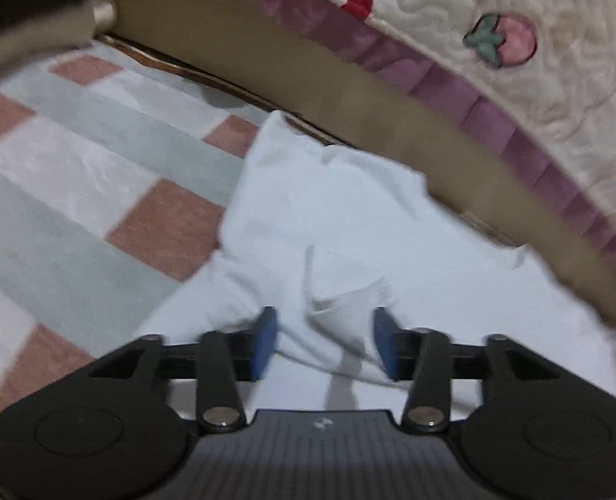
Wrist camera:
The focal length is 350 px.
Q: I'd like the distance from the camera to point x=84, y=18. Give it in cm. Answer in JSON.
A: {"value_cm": 27}
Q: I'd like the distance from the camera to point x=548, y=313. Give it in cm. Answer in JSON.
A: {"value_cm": 31}
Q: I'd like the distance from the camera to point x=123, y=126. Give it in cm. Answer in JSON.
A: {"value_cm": 25}
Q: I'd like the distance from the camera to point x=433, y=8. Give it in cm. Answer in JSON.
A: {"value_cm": 26}
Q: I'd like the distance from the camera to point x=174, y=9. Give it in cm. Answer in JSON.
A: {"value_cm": 30}
